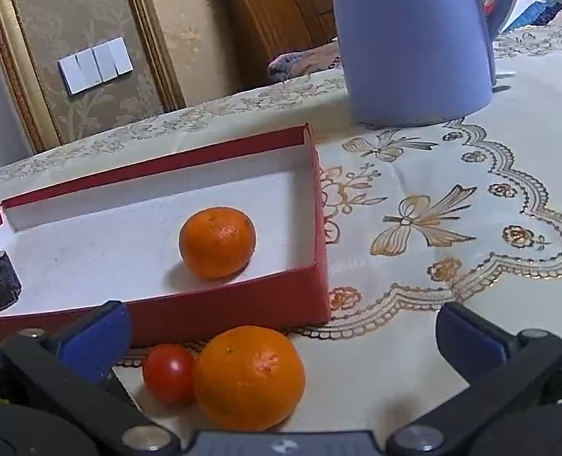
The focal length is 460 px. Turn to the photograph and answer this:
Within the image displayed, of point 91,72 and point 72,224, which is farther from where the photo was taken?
point 91,72

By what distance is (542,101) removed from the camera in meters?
0.368

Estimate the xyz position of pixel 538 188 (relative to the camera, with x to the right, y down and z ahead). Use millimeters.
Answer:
(159, -22, 255)

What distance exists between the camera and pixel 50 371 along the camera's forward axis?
2.94 inches

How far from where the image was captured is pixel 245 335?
0.176 metres

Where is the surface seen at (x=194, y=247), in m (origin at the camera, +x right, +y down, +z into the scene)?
(-0.048, 0.011, 0.253)

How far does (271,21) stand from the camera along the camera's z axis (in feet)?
3.947

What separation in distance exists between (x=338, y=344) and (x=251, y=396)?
0.186 feet

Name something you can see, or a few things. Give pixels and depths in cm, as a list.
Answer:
- red tray [228,302]: 20.4 cm
- orange [250,378]: 15.9 cm
- blue kettle [412,4]: 35.3 cm
- cherry tomato [170,374]: 18.3 cm

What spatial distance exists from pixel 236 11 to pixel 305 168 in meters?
0.999

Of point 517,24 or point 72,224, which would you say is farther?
point 517,24

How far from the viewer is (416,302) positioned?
0.207 metres

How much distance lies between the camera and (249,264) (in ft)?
0.883

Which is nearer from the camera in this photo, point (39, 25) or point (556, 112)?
point (556, 112)

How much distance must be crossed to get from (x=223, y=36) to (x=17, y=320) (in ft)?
3.917

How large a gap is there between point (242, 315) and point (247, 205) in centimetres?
13.6

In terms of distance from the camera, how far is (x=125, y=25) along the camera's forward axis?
1017mm

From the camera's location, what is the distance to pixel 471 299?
19.6 cm
